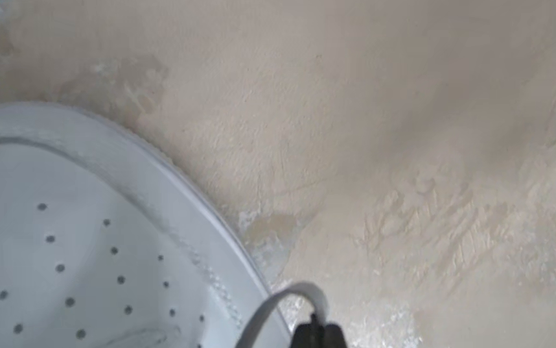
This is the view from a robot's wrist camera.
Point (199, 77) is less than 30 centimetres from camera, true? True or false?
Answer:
True
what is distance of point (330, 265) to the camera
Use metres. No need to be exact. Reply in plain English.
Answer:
Point (330, 265) lies at roughly 0.21 metres from the camera.
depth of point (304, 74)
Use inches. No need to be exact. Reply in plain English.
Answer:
In camera coordinates, point (304, 74) has a depth of 8 inches.
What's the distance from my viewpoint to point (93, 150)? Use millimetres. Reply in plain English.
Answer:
The estimated depth of point (93, 150) from the camera is 132 millimetres.
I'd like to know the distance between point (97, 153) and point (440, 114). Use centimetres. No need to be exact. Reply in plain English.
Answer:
Straight-line distance, point (97, 153) to point (440, 114): 17 centimetres.
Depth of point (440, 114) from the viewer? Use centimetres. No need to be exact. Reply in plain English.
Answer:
Point (440, 114) lies at roughly 22 centimetres from the camera.
